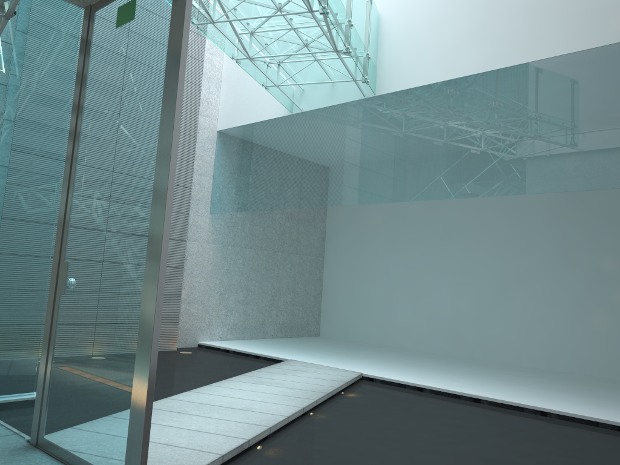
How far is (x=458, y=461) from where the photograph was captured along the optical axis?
2685 millimetres

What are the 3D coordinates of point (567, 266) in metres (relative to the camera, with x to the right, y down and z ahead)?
(2.90, 0.59, 6.04)

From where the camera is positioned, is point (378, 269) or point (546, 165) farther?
point (378, 269)

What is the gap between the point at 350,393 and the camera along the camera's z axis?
4226mm

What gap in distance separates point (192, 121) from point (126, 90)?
4180 mm

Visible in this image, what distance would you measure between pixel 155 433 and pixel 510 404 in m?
2.68

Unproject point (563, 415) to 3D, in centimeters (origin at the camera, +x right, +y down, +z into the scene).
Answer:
(179, 141, 377)

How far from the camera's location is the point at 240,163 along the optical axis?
21.3 ft

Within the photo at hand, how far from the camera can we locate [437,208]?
721 centimetres

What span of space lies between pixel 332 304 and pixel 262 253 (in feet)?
4.91

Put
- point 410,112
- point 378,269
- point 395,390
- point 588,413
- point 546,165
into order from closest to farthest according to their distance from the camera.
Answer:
point 588,413, point 546,165, point 395,390, point 410,112, point 378,269

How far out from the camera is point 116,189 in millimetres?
2190

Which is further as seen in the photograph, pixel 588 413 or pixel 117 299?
pixel 588 413

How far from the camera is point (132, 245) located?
2050 mm

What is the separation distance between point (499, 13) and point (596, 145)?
1433 millimetres

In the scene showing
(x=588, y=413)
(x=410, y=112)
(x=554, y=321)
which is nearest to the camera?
(x=588, y=413)

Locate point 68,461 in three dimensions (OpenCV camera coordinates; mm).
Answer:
(-963, 984, 2136)

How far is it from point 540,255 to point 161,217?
17.7ft

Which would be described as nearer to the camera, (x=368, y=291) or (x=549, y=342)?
(x=549, y=342)

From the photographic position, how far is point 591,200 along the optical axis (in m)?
5.97

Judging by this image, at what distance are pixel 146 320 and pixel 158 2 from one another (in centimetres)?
127

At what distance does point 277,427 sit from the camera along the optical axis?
2974 millimetres

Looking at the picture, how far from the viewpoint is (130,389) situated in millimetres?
1925
